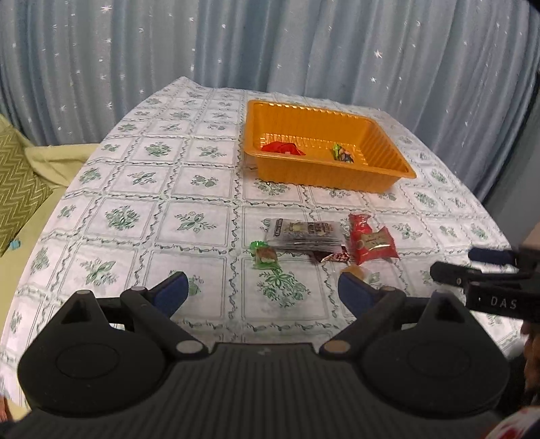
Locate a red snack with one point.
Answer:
(282, 148)

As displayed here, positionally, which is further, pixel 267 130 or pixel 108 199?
pixel 267 130

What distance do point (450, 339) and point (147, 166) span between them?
1.391 ft

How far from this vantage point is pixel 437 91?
0.79m

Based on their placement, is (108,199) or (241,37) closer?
(108,199)

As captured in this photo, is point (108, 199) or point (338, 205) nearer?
point (108, 199)

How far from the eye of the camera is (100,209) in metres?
0.29

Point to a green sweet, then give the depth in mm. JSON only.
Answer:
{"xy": [265, 258], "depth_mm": 262}

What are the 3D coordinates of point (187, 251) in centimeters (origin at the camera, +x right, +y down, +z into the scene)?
(-8.4, 4.2, 26.9)

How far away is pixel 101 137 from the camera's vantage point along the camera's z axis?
33.69 inches

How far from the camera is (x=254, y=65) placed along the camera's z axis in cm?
77.7

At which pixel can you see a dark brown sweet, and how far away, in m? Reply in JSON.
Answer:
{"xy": [332, 257], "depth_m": 0.275}

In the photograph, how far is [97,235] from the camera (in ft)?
0.86

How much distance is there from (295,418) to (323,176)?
1.158 ft

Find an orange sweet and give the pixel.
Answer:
[354,270]

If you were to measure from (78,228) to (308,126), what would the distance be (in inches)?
17.64

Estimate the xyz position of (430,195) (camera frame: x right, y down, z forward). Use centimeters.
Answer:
(33.7, -3.6, 42.7)

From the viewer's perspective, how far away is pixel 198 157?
41.2cm

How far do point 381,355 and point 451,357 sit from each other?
21 millimetres

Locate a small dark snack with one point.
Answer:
[343, 155]

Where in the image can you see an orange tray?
(388, 169)

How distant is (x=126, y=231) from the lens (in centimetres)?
27.6

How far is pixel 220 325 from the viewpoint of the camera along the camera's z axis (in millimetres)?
211
